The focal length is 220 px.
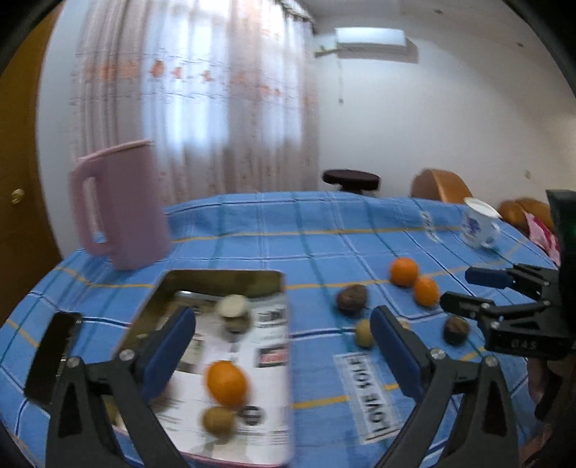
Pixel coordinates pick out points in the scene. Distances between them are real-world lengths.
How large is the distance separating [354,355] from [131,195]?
379 mm

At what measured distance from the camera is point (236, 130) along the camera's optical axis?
1278 mm

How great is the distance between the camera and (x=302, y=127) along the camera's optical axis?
6.670 ft

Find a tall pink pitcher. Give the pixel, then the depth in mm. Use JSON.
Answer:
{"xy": [122, 209], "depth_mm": 283}

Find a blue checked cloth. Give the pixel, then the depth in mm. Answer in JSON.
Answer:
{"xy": [288, 234], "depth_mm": 421}

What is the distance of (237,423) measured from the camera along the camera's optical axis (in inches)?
5.13

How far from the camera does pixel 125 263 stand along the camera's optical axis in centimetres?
31.3

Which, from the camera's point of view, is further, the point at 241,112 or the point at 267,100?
the point at 267,100

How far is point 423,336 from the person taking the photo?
0.197 m

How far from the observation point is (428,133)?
5.952ft

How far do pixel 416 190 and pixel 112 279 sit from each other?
2.171 metres

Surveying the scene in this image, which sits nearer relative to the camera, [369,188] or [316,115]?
[369,188]

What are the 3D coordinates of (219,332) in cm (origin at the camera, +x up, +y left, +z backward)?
(-9.4, 6.8, -21.9)

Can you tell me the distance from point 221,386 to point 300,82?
2.437 metres

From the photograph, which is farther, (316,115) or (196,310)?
(316,115)

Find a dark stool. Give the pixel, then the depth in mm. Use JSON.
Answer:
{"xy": [351, 180], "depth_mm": 1977}

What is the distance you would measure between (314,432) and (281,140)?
2.014 meters

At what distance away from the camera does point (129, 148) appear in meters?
0.255

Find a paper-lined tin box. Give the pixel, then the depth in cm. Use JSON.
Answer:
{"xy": [216, 277], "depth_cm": 25.2}

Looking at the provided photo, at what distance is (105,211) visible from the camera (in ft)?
0.891

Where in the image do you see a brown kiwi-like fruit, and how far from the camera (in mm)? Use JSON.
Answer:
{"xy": [217, 419], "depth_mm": 117}

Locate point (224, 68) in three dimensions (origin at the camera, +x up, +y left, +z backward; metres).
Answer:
(1.132, 0.365, -1.028)
